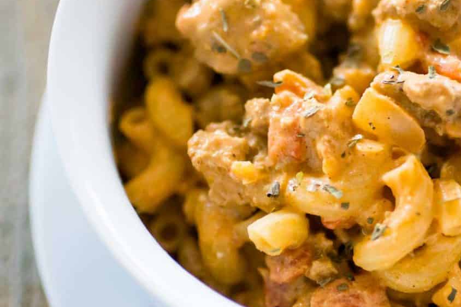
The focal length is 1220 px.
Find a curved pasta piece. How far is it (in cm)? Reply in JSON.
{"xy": [399, 219], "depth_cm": 26.7}
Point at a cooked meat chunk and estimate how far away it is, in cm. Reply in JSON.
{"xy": [445, 107], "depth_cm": 27.1}
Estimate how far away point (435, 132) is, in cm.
28.3
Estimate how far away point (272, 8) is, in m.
0.30
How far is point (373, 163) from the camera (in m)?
0.28
